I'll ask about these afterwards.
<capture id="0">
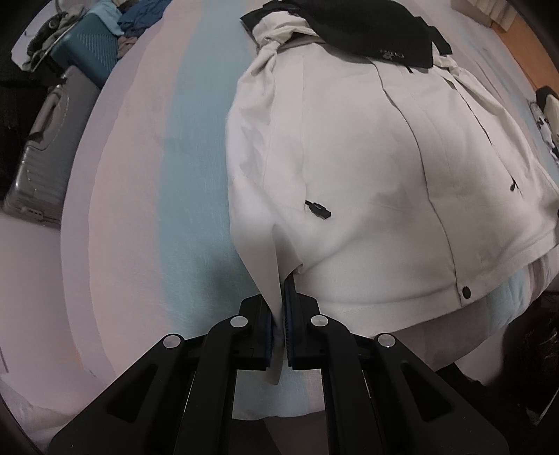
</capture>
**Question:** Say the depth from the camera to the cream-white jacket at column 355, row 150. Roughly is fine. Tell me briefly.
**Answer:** Approximately 22 centimeters.

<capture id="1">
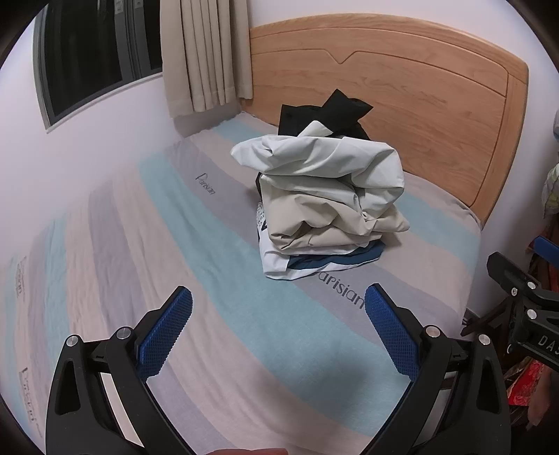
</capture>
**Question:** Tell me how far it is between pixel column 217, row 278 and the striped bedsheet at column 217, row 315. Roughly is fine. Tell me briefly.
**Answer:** Around 8 centimeters, point to point.

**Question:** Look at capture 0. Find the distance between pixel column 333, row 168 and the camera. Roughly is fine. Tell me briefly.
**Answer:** The camera is 22 centimeters from pixel column 333, row 168.

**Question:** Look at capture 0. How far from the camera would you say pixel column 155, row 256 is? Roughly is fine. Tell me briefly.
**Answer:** The camera is 24 centimeters from pixel column 155, row 256.

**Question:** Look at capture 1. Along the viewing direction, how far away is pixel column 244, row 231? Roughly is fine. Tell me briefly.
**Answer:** It's roughly 51 centimeters from the lens.

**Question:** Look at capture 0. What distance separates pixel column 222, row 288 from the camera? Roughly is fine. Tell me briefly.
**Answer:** Looks like 22 centimeters.

